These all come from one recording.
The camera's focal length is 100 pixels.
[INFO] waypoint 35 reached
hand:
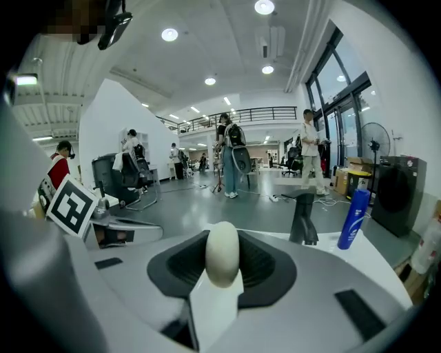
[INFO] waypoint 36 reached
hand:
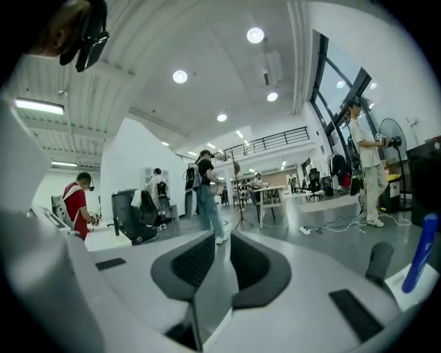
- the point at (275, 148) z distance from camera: 5.25 metres
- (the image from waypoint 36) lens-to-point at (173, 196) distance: 3.82 metres
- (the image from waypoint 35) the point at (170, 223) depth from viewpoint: 1.21 metres
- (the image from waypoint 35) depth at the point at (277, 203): 1.63 metres
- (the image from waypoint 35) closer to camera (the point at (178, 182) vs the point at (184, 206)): The point at (184, 206)
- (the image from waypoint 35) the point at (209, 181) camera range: 3.49 metres
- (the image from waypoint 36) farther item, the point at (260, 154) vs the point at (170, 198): The point at (260, 154)
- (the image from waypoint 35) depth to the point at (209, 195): 2.22 metres
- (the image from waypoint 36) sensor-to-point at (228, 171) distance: 6.60 metres
